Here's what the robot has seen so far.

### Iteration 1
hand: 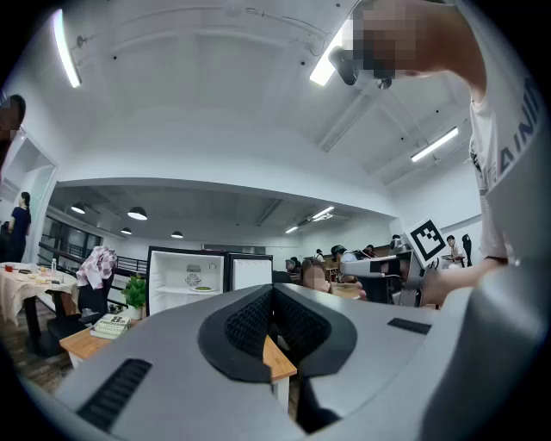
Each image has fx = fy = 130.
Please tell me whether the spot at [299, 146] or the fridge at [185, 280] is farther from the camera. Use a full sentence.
Comparing how far the spot at [299, 146] and the fridge at [185, 280] are from the camera, the farther is the spot at [299, 146].

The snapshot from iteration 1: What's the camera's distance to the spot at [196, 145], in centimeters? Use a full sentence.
From where the picture was taken, the spot at [196, 145] is about 166 cm away.

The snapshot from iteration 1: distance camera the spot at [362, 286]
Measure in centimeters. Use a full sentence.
The estimated depth of the spot at [362, 286] from the camera is 20 cm.


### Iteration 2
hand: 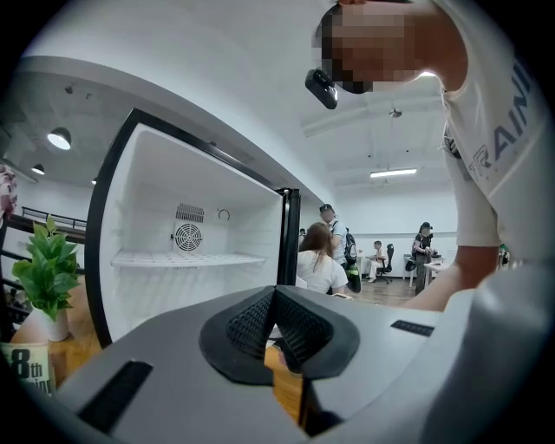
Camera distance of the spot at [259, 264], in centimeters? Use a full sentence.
In this image, the depth of the spot at [259, 264] is roughly 40 cm.

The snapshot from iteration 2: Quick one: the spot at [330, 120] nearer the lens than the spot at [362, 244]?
Yes.

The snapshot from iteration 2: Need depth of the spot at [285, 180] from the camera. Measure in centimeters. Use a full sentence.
Judging by eye, the spot at [285, 180] is 231 cm from the camera.

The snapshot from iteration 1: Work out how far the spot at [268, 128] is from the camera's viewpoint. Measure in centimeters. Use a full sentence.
The photo places the spot at [268, 128] at a depth of 222 cm.

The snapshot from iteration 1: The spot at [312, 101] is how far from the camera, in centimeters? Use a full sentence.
The camera depth at the spot at [312, 101] is 174 cm.

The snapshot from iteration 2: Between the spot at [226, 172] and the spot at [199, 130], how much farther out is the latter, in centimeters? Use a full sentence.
The extra depth of the spot at [199, 130] over the spot at [226, 172] is 168 cm.

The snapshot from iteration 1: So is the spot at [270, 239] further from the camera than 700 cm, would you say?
No.

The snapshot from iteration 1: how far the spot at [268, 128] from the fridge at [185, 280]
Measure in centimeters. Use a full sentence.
distance from the spot at [268, 128] to the fridge at [185, 280] is roughly 268 cm

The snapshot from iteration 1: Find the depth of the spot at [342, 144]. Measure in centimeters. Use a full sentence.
The range from the camera to the spot at [342, 144] is 243 cm.

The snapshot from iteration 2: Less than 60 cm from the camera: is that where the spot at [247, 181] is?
Yes.

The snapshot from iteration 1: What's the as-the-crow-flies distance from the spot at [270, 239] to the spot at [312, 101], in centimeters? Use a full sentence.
The actual distance between the spot at [270, 239] and the spot at [312, 101] is close to 453 cm.

